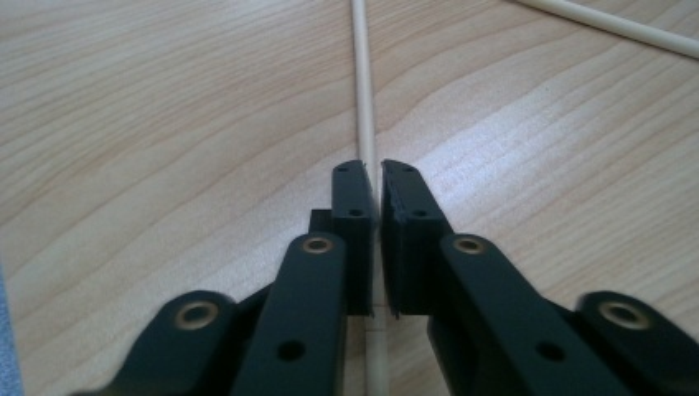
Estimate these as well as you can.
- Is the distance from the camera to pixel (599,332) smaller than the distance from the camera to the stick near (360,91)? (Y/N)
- Y
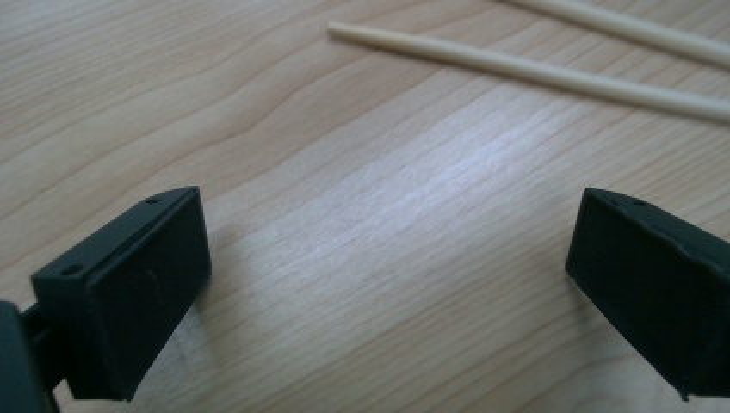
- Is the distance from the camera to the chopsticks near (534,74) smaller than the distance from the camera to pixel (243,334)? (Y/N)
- N
